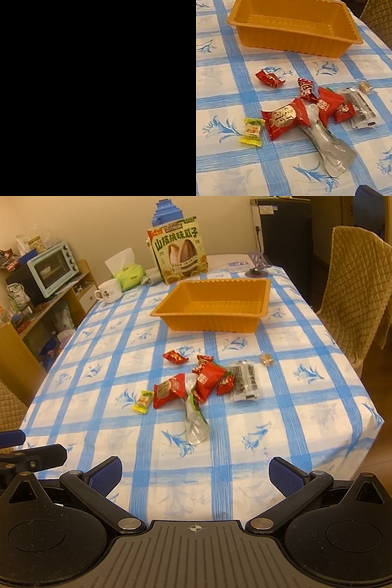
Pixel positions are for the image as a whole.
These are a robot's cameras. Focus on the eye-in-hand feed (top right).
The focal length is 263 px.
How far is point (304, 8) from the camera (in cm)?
63.4
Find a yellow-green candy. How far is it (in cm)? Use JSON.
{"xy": [252, 130], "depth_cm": 38.1}
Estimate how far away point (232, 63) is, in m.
0.50
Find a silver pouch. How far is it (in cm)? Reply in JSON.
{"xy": [329, 149], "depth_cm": 36.7}
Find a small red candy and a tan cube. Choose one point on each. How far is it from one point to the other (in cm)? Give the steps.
Small red candy: pixel (269, 78), depth ≈ 45.2 cm
Tan cube: pixel (365, 87), depth ≈ 48.4 cm
Gap across the image ≈ 18.6 cm
Depth gap = 48.4 - 45.2 = 3.2 cm
Total distance = √(gap across the image² + depth gap²) = √(18.6² + 3.2²) = 18.9 cm
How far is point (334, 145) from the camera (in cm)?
36.5
